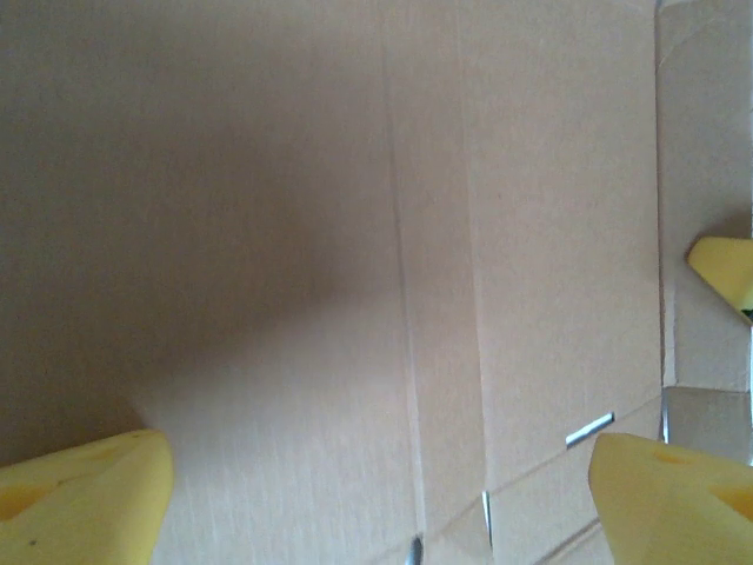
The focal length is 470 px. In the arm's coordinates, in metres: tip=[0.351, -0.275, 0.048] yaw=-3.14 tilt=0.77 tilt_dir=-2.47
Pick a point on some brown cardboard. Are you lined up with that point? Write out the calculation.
Brown cardboard: pixel (331, 241)
Spot straight below the gripper: (293, 411)
Gap right in the image: about 0.011 m
Gap up in the image: about 0.046 m
Image right, in the arm's axes = (cos(yaw), sin(yaw)) = (cos(-3.14), sin(-3.14)) = (-1.000, -0.002)
Image up, in the arm's axes = (-sin(yaw), cos(yaw)) = (0.002, -1.000)
Move = gap right * image right + gap up * image up = 0.011 * (-1.000, -0.002) + 0.046 * (0.002, -1.000) = (-0.011, -0.046) m
Target = tip + move = (0.351, -0.275) + (-0.011, -0.046) = (0.340, -0.321) m
Distance to move = sqrt((-0.011)^2 + (-0.046)^2) = 0.047 m
Lined up (within 0.02 m)? 0.047 >= 0.02, so no
